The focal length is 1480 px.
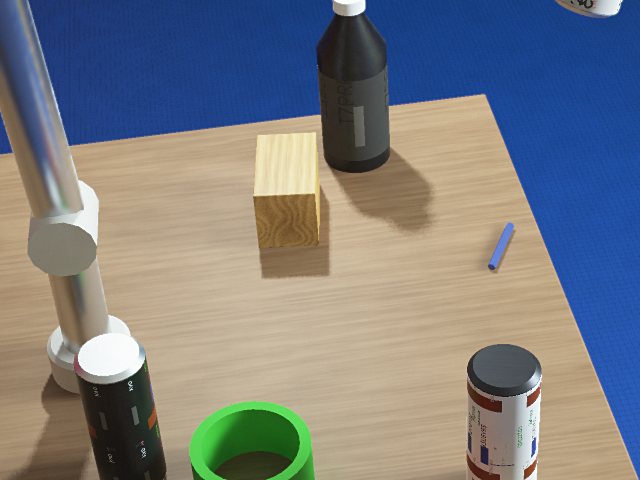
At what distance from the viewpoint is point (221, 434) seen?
1161mm

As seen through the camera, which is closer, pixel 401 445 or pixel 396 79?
pixel 401 445

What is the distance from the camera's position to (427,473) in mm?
1158

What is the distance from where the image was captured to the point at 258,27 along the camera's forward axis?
9.520 feet

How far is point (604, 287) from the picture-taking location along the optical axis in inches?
88.56

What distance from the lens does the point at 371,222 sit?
1406 mm

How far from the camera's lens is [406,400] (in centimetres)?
122.1

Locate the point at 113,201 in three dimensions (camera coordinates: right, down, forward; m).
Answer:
(-0.203, -0.038, 1.456)

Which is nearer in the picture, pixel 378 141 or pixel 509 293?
pixel 509 293

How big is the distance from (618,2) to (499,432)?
0.32 metres

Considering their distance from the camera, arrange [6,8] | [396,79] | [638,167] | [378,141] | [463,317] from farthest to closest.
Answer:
1. [396,79]
2. [638,167]
3. [378,141]
4. [463,317]
5. [6,8]

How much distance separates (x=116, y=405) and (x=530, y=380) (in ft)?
0.99

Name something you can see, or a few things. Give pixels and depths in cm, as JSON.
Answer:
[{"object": "block", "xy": [286, 190], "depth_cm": 135.1}, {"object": "can", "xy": [120, 408], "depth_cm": 108.9}]

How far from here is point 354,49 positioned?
4.545ft

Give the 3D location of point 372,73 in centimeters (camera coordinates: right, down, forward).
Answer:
(5.0, -15.8, 140.1)

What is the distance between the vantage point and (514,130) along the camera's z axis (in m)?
2.58

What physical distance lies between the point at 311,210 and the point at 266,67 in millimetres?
1464

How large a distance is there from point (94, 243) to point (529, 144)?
150.5cm
